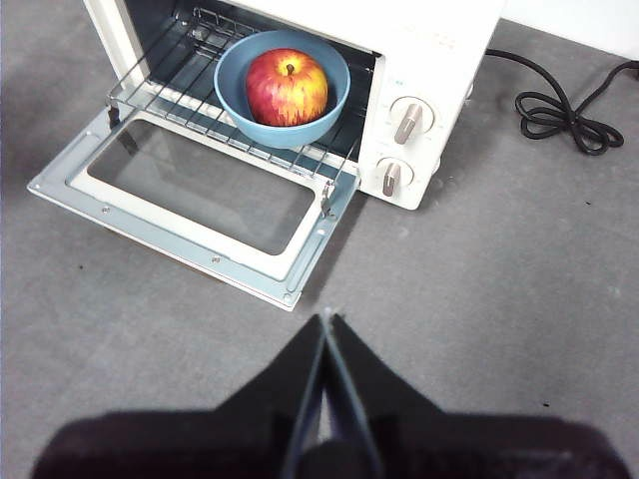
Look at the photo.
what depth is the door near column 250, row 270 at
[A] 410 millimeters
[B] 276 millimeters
[A]
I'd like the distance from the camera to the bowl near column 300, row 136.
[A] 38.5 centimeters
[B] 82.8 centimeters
[A]
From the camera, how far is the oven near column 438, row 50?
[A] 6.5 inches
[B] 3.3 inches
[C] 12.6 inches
[C]
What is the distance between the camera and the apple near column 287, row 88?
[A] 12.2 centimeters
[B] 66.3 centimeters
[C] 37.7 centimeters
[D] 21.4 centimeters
[C]
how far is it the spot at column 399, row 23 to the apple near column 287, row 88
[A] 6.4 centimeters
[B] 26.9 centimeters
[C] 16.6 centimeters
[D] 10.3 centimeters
[D]
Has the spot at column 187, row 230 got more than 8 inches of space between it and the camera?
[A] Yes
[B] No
[A]
